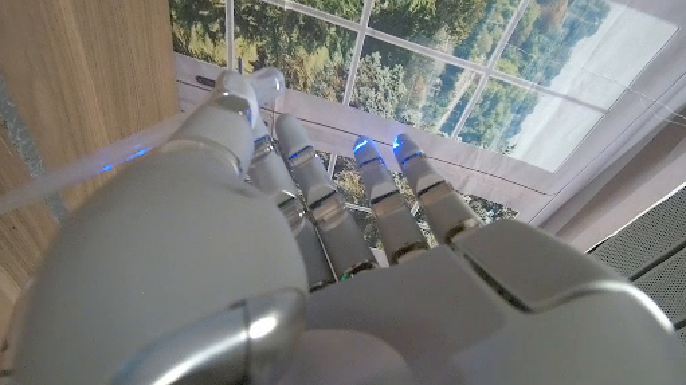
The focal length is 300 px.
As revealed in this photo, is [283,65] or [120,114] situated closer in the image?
[120,114]

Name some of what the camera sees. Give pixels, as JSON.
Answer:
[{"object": "clear pipette", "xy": [24, 196]}]

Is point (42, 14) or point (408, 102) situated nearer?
point (42, 14)

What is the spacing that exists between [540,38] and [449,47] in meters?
0.119

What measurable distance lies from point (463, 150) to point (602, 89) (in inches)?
8.04

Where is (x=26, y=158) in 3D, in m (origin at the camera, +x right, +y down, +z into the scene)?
(-0.313, -0.030, 0.311)

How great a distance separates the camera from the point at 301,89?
1.666ft

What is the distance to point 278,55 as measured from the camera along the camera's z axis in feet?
1.573

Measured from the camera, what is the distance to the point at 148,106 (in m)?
0.473

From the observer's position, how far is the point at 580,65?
16.27 inches

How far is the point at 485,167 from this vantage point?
541 mm

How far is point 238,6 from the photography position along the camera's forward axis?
446mm

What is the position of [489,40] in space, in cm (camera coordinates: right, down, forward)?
(20.5, -19.4, 41.6)

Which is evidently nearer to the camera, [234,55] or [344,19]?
[344,19]

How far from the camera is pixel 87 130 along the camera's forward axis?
0.376 meters

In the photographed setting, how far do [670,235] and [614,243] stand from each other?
0.633ft

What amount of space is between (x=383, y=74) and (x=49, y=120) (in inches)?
16.01

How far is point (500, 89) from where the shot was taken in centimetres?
45.3
